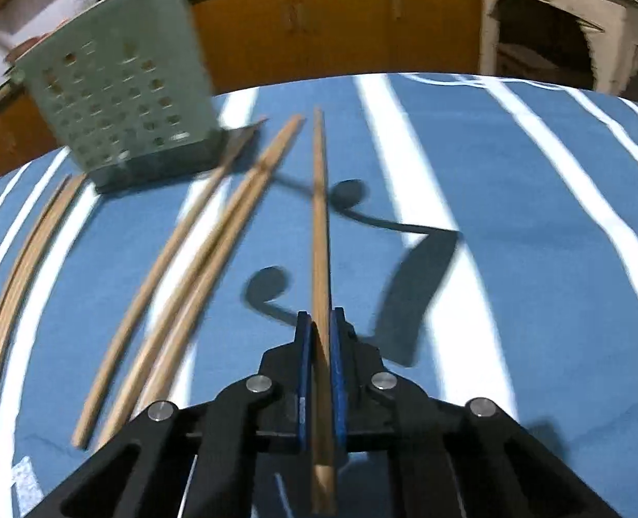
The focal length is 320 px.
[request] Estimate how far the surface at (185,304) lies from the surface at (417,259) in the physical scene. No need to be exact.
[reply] roughly 12 cm
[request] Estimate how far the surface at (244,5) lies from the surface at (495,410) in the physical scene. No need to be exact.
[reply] roughly 138 cm
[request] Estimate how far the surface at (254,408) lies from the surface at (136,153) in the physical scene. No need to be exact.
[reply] roughly 21 cm
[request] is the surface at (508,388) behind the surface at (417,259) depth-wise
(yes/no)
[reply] no
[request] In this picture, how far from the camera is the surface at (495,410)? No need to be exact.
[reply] roughly 6 cm
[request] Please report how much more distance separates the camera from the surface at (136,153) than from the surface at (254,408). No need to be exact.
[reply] roughly 13 cm
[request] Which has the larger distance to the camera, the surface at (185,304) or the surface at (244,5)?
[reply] the surface at (244,5)
